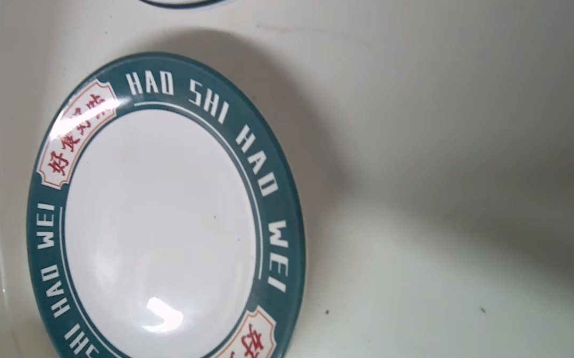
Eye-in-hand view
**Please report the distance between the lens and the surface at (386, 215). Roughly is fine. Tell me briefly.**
The depth of the surface at (386, 215) is 16 centimetres.

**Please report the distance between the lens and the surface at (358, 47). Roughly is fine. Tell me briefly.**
The depth of the surface at (358, 47) is 16 centimetres.

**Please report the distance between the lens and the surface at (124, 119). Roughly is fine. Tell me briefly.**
The depth of the surface at (124, 119) is 18 centimetres.

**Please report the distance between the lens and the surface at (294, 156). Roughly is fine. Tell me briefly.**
The depth of the surface at (294, 156) is 17 centimetres.

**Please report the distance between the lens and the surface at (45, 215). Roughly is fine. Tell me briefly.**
The depth of the surface at (45, 215) is 20 centimetres.

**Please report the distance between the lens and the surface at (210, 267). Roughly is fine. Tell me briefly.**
The depth of the surface at (210, 267) is 17 centimetres.

